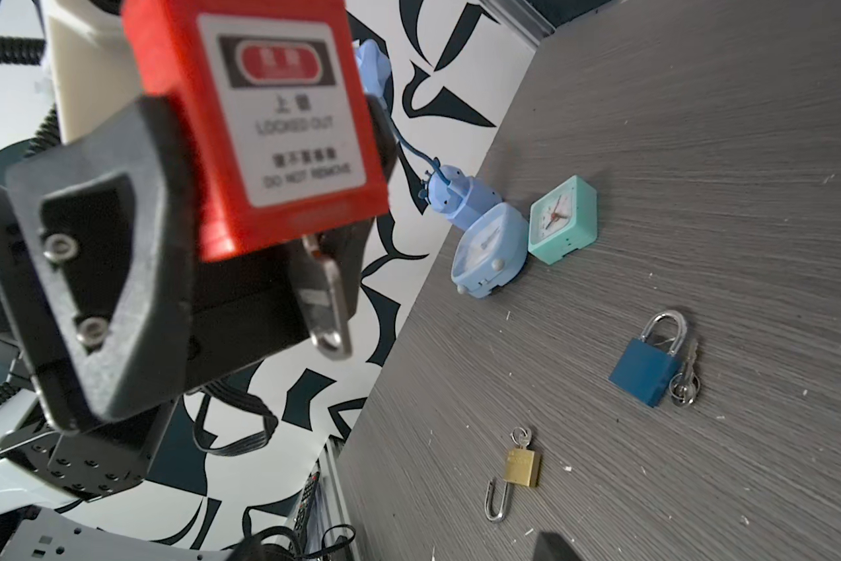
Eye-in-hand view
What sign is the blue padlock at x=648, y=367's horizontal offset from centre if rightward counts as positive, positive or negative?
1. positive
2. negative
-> 1. positive
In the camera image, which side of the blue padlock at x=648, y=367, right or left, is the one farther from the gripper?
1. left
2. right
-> 2. right
